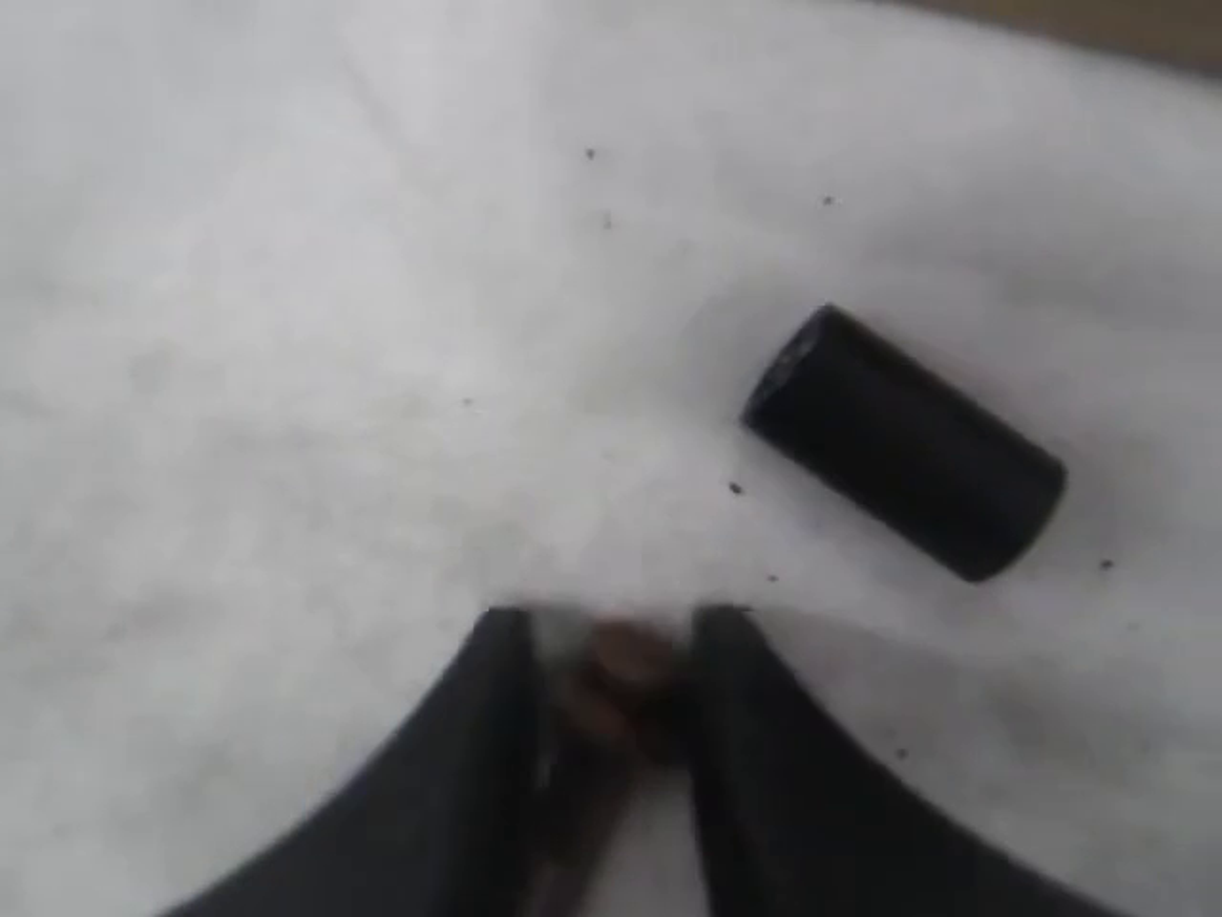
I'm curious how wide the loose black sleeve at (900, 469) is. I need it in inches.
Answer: About 0.7 in.
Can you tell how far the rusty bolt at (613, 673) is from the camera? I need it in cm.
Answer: It's 11.3 cm away.
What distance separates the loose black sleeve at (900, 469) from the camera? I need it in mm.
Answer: 106 mm or so.
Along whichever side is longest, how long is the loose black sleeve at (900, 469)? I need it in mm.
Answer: Best guess, 36 mm.
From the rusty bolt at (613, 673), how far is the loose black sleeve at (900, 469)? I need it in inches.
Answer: Estimated: 1.6 in.
